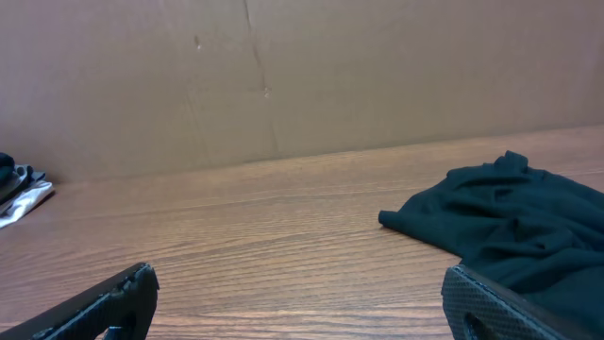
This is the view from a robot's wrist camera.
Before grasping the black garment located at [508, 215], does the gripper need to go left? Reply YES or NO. NO
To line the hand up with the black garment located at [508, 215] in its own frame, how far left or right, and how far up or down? right by 23.7 centimeters / down by 12.2 centimeters
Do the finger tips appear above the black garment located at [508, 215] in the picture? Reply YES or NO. NO
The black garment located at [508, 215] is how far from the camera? 34.6 centimeters
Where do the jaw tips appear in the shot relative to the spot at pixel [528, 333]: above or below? above
